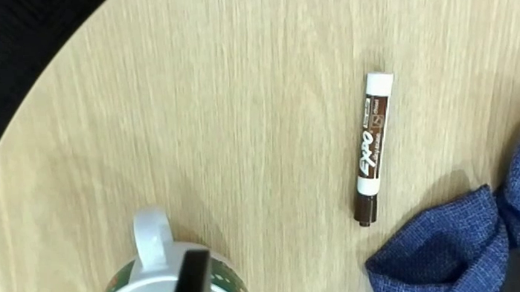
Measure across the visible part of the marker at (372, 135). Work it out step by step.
Actual size: about 11.7 cm
Edge pixels: (362, 226), (380, 73)
Apparent size = sqrt((380 - 362)^2 + (226 - 73)^2) = 154 px
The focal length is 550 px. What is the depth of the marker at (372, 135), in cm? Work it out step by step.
Depth = focal length * actual size / apparent size = 550 * 11.7 / 154 = 41.8 cm
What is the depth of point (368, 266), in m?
0.449
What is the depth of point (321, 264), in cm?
45.5
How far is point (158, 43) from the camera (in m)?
0.386
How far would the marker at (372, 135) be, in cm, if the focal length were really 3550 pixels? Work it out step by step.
Depth = focal length * actual size / apparent size = 3550 * 11.7 / 154 = 269.7 cm
